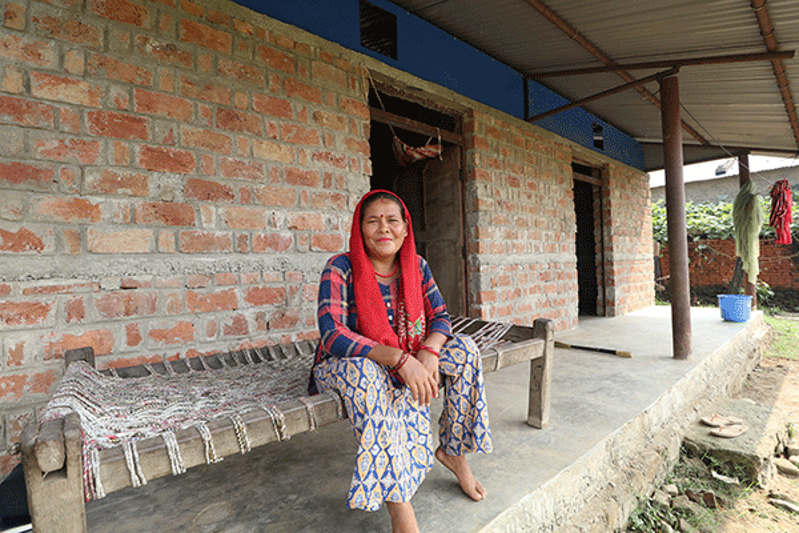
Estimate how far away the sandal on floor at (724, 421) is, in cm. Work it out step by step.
Edges: (702, 423), (741, 419)
Actual span ≈ 29.4 cm
Span in pixels = √((741 - 702)² + (423 - 419)²) = 39 px
Focal length ≈ 420 px
Distance = focal length × actual span / span in pixels = 420 × 29.4 / 39 = 316.6 cm
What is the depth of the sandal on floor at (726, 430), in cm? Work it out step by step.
Edges: (709, 432), (747, 429)
Actual span ≈ 27.1 cm
Span in pixels = √((747 - 709)² + (432 - 429)²) = 38 px
Distance = focal length × actual span / span in pixels = 420 × 27.1 / 38 = 299.5 cm
